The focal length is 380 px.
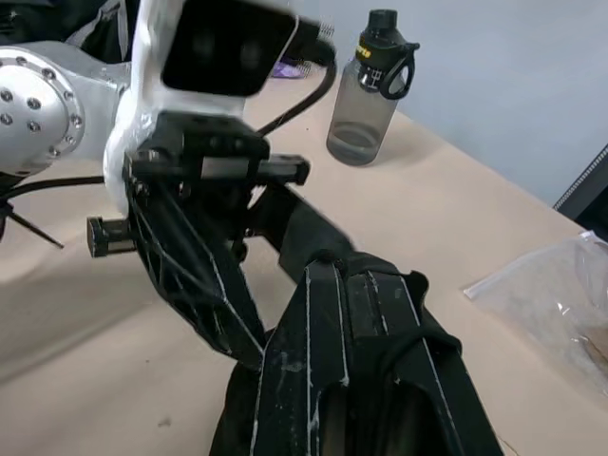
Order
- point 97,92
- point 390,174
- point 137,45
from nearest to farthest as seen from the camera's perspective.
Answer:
point 137,45 < point 97,92 < point 390,174

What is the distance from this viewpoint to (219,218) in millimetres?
157

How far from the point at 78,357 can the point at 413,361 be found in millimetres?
319

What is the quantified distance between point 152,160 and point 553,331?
448 millimetres

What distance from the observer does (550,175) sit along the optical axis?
75.7cm

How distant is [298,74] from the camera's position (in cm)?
71.8

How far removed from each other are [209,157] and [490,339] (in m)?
0.370

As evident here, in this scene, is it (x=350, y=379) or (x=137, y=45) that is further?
(x=137, y=45)

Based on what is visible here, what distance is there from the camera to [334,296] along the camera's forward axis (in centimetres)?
7.4

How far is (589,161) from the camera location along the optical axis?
2.322 ft

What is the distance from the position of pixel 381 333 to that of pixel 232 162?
0.323 feet

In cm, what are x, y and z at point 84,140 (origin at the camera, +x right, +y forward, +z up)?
(-12.0, 20.2, 5.0)

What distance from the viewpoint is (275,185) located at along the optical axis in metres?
0.167

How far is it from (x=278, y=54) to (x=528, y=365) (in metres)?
0.392

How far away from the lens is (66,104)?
18.9cm

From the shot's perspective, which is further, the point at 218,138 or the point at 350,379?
the point at 218,138

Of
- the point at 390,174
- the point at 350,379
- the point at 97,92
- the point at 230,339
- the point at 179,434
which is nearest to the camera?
the point at 350,379

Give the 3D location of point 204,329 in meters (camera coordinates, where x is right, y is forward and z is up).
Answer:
(-0.029, 0.112, -0.030)

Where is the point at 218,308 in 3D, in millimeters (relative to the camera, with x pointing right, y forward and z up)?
(-23, 105, -22)

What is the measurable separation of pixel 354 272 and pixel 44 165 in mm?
211

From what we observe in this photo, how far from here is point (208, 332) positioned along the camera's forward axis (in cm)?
11.1

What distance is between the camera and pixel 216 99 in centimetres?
14.8

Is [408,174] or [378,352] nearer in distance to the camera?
[378,352]
